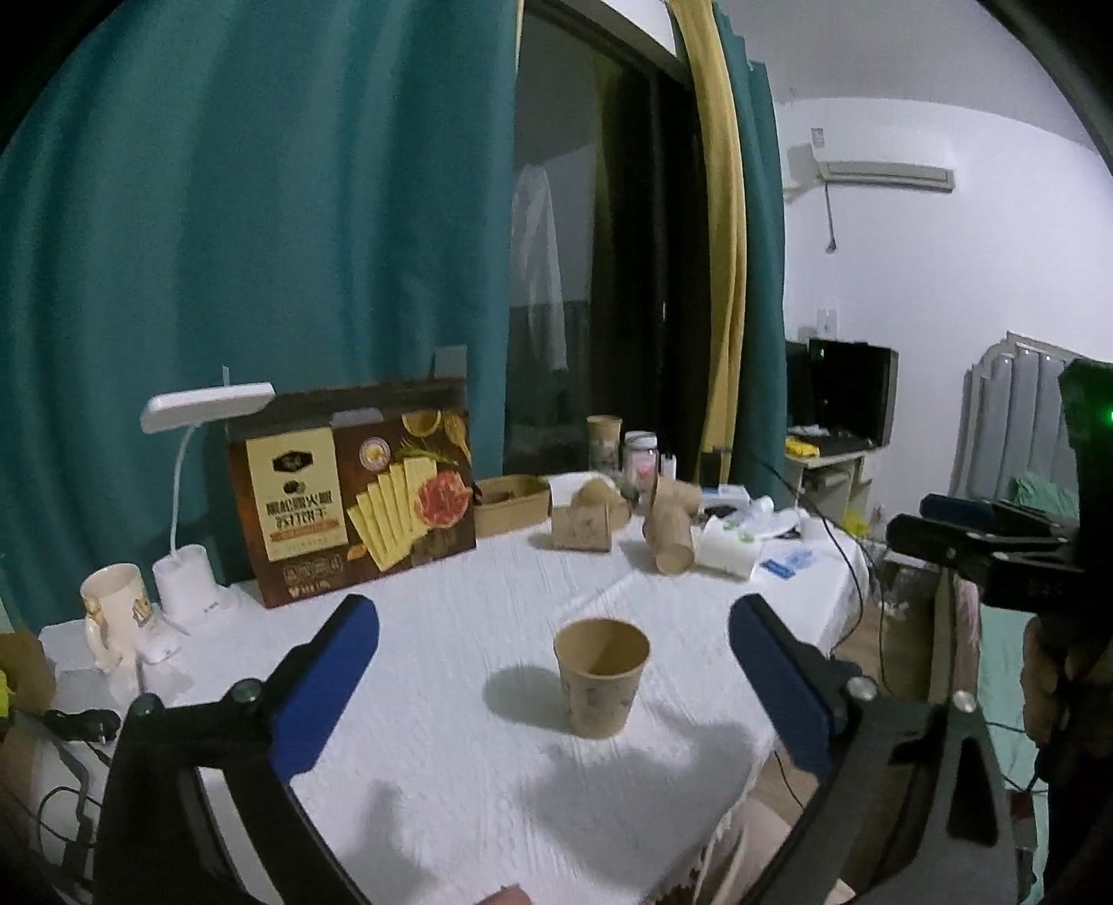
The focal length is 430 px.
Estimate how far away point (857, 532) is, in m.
1.666
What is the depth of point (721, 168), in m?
0.966
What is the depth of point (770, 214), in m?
1.033
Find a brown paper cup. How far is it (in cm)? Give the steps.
Position in the image: (666, 529)
Opposite edges: (648, 542), (691, 536)
Size in the image = √((691 - 648)² + (542 - 536)²) = 43 px
True size ≈ 6.0 cm
Depth = focal length · true size / size in the image = 430 · 6.0 / 43 = 60.0 cm
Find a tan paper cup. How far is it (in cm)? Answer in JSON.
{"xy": [600, 655], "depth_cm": 33.7}
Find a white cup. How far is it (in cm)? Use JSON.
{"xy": [721, 551], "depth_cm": 53.8}
